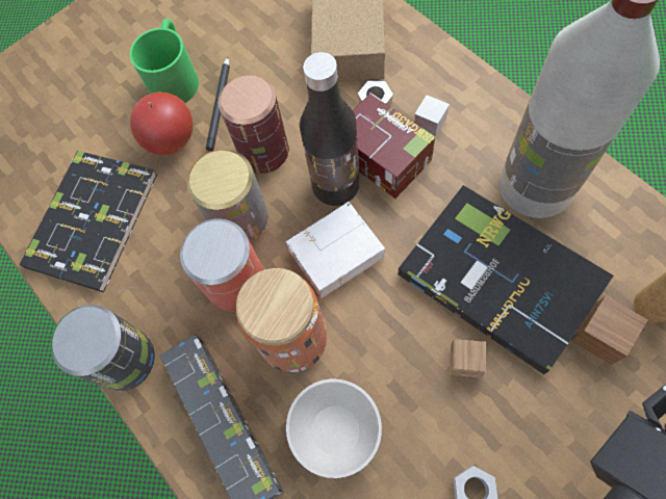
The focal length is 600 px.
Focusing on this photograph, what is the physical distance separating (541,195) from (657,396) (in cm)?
23.8

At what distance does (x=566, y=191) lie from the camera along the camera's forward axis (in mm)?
667

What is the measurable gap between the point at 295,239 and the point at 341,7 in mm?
326

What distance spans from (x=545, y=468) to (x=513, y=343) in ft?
0.419

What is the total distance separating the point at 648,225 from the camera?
28.19 inches

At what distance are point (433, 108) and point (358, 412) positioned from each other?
37.8 centimetres

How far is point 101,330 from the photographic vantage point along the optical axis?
0.597m

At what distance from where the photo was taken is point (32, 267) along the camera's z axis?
733 millimetres

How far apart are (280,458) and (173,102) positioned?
445mm

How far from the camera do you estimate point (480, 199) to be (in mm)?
717

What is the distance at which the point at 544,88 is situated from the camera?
552 millimetres

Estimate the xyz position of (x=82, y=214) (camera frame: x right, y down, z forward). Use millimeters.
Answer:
(-321, -45, 756)

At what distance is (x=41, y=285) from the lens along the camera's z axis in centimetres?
73.9

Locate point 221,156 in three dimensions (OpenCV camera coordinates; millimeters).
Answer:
(-124, -103, 661)

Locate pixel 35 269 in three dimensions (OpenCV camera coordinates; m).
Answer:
(-0.370, 0.025, 0.732)

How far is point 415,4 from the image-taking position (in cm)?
205.5

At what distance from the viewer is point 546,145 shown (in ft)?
1.956

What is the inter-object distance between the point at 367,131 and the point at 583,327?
1.055 feet
